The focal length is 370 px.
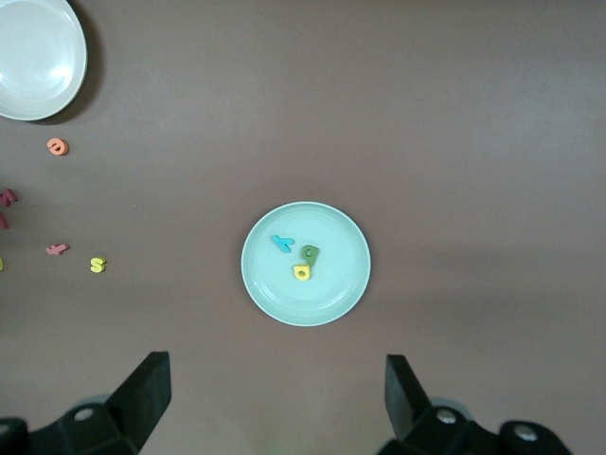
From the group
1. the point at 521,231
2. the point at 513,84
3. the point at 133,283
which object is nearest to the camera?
the point at 513,84

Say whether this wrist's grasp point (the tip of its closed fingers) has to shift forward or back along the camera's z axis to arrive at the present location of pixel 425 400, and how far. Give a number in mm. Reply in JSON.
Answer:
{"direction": "back", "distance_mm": 48}

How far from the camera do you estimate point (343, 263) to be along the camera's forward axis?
57.8cm

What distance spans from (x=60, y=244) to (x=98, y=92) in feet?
0.825

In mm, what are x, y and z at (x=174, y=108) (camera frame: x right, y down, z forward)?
(-197, -181, 549)

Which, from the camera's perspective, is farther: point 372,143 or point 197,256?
point 197,256

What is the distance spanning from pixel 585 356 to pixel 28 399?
0.959 metres

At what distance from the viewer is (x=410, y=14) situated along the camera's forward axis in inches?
20.26

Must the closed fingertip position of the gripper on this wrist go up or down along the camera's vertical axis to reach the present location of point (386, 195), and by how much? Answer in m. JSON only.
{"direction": "up", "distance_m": 0.111}

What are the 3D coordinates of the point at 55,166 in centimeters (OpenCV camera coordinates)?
(-39.4, -9.9, 57.1)

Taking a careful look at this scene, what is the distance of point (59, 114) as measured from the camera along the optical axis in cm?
55.7

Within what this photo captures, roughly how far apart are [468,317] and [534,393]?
7.18 inches

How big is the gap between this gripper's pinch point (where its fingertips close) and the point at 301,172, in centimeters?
42.2

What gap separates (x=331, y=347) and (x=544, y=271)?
36.0cm

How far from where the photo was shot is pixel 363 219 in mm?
569

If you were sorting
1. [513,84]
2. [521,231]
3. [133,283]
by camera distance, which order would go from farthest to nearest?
[133,283] > [521,231] > [513,84]

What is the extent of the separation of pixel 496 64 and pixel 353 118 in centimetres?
21.7

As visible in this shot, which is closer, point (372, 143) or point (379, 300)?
point (372, 143)

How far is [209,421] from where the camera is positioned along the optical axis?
0.645 metres

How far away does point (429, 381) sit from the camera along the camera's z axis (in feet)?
2.015

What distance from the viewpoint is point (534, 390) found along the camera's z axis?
609mm

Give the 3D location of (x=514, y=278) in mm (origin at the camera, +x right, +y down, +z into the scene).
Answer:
(332, 78, 577)

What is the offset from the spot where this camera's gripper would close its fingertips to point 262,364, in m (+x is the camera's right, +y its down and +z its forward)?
(-0.061, 0.170, 0.457)

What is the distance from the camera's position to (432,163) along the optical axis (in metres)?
0.550

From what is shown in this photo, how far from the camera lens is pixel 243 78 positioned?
538 millimetres

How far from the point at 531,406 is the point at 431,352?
0.200 meters

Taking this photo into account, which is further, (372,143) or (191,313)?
(191,313)
